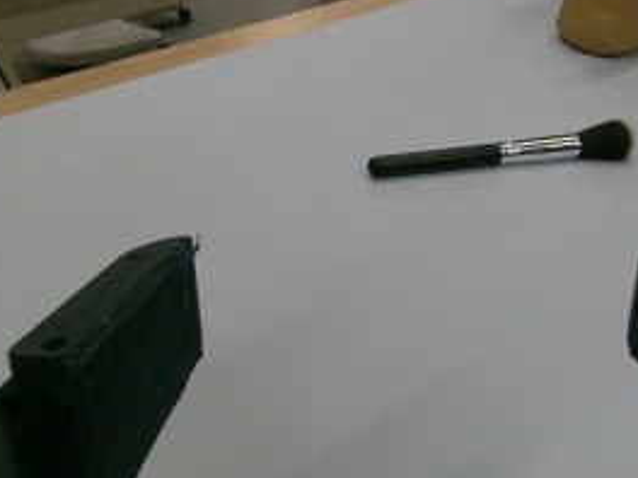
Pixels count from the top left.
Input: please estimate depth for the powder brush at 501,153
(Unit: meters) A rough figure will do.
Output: It's about 0.28 meters away.
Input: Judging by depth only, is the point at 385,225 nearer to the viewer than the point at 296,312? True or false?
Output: False
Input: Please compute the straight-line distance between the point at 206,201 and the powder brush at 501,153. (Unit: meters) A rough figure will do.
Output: Best guess: 0.17 meters.
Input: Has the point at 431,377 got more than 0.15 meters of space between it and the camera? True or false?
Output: True
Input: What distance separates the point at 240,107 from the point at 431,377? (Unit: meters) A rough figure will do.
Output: About 0.24 meters apart.
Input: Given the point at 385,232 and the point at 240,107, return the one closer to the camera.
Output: The point at 385,232 is nearer the lens.
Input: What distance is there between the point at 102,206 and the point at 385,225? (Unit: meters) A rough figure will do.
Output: roughly 0.16 meters
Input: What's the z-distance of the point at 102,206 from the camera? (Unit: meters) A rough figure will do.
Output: Roughly 0.30 meters.
